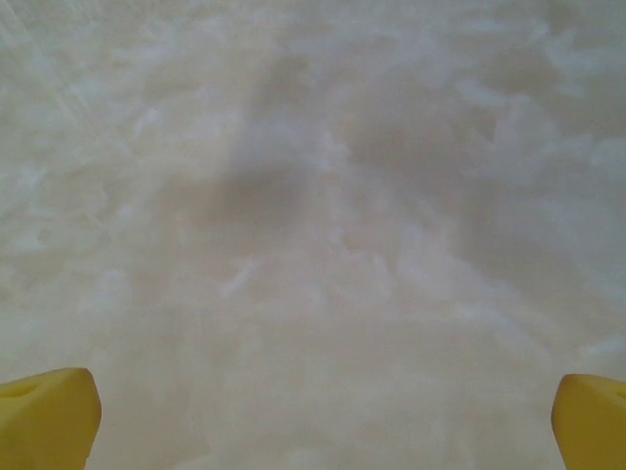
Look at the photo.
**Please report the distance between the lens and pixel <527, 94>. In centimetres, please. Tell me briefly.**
Depth: 20.4 centimeters.

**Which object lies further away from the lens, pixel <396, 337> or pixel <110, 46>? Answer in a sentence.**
Pixel <110, 46>, it's more distant.

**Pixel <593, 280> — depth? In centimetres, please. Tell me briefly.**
Approximately 14.9 centimeters.

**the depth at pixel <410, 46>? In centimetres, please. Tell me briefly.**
About 23.4 centimeters.

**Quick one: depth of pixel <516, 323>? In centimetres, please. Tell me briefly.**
14.3 centimeters.

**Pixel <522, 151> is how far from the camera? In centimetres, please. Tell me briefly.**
About 18.5 centimeters from the camera.

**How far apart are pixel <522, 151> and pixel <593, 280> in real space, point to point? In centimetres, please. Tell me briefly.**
Roughly 6.1 centimeters.

